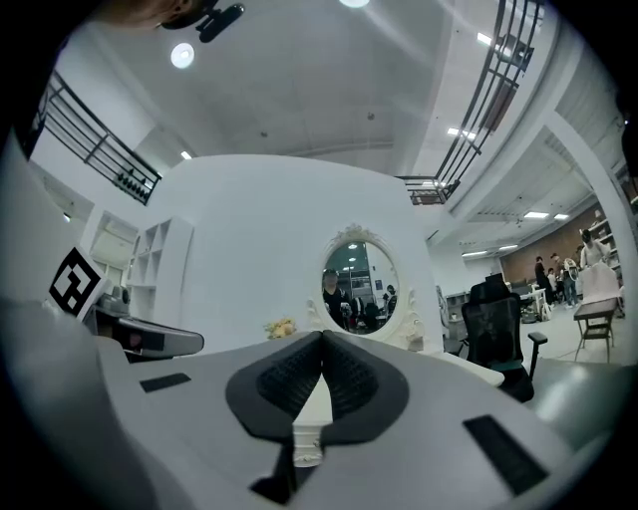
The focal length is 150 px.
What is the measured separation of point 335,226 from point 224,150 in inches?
221.24

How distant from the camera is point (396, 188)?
1.095 metres

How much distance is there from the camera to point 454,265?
11.949 feet

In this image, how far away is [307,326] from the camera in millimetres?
838

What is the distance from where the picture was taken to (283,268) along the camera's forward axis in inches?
38.21

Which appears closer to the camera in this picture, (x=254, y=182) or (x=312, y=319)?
(x=312, y=319)

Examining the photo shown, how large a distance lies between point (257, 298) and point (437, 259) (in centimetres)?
469.7

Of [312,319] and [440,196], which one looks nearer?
[312,319]

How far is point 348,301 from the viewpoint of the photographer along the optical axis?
874 millimetres

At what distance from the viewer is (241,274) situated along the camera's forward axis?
99.8cm

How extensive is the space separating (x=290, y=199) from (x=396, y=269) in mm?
925

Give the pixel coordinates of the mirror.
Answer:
(358, 284)

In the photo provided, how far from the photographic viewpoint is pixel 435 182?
3.072 m

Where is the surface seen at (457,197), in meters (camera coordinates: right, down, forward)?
(2.620, -1.115, 2.250)

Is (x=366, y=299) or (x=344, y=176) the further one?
(x=344, y=176)

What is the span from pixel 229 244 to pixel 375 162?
580.5 cm

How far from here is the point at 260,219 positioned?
3.692ft

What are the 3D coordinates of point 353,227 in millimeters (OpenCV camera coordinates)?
(200, -176, 946)
